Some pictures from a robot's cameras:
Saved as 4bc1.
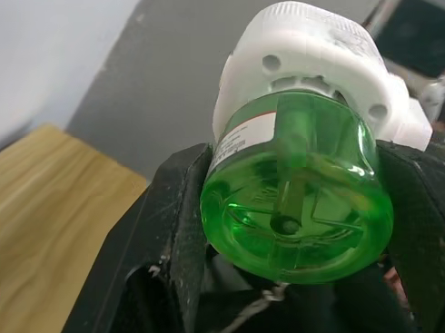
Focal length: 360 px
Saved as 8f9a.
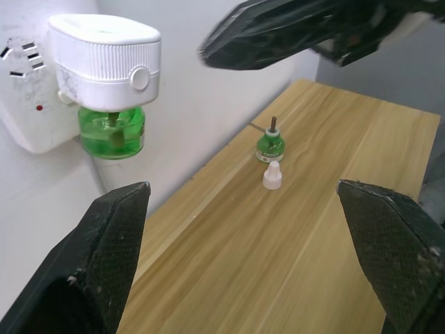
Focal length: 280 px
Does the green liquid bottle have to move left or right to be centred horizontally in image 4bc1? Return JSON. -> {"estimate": "left"}
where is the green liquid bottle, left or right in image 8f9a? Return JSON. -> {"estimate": "left"}
